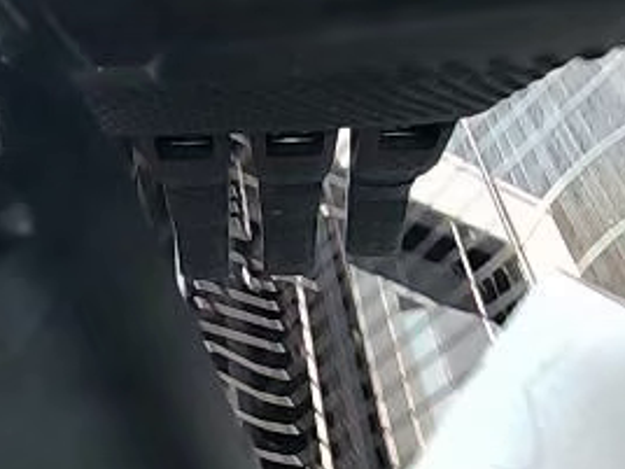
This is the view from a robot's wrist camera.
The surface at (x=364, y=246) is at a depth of 15.7cm.
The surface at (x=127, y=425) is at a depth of 5.1cm.
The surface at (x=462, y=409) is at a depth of 23.9cm.
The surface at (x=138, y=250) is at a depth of 5.3cm.
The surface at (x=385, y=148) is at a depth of 12.5cm.
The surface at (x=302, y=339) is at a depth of 47.3cm.
